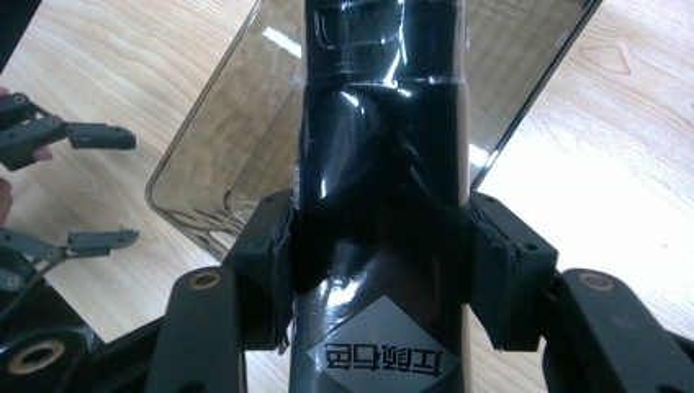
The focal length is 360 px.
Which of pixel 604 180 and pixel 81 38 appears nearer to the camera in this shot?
pixel 604 180

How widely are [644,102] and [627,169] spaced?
0.135 feet

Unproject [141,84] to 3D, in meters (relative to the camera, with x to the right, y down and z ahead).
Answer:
(-0.179, -0.099, 0.310)

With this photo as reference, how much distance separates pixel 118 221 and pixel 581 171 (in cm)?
35.5

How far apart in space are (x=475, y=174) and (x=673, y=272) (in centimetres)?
12.1

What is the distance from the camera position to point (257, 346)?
2.87 inches

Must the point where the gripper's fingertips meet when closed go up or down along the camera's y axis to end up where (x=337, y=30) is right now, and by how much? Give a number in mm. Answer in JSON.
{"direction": "up", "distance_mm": 43}

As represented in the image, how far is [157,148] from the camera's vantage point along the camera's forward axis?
0.301 meters

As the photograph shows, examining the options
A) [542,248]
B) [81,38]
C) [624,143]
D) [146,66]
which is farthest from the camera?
[81,38]

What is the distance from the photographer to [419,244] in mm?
77

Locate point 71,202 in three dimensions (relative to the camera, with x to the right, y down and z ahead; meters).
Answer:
(-0.250, 0.004, 0.322)

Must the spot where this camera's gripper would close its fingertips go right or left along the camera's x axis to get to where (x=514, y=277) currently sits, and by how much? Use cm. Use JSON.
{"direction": "right", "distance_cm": 2.4}

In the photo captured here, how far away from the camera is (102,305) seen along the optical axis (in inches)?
11.98

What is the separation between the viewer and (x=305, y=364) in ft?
0.265

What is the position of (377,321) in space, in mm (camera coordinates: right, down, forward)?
(7, 27, 77)

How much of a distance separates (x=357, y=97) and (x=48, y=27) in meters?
0.422

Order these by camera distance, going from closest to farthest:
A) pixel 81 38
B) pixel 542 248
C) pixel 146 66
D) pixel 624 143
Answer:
pixel 542 248
pixel 624 143
pixel 146 66
pixel 81 38

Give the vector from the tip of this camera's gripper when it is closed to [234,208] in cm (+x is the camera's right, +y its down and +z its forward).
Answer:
(-9.5, 0.1, 16.3)

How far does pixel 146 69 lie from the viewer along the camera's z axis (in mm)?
309

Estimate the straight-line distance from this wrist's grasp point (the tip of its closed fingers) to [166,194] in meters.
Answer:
0.161

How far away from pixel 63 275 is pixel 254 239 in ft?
1.134

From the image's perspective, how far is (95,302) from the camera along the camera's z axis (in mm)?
306

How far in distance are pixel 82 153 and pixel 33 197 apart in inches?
2.77

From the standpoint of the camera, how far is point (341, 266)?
79 mm

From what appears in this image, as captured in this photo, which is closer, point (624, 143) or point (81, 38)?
point (624, 143)

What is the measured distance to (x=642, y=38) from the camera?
21.3 centimetres

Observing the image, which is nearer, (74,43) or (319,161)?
(319,161)
